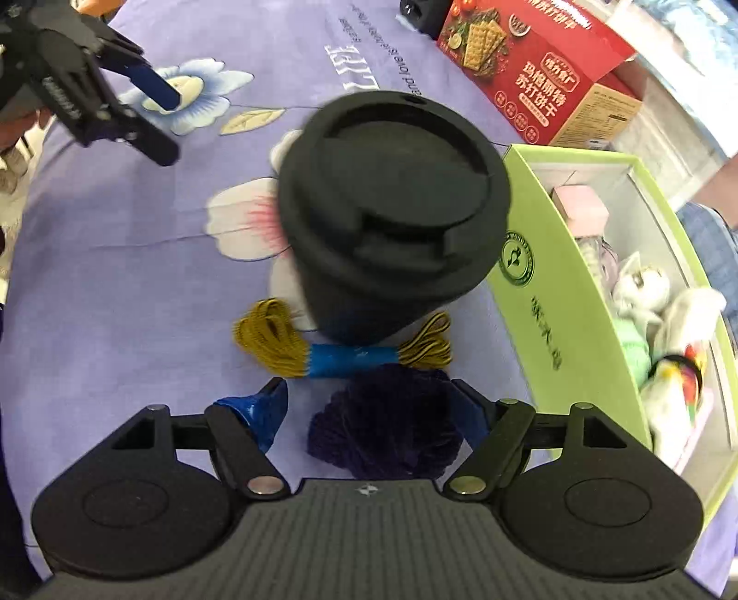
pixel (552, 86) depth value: 24.4 cm
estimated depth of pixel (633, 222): 23.2 cm
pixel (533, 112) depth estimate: 27.9 cm
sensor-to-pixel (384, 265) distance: 9.3 cm
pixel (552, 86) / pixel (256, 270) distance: 30.7 cm
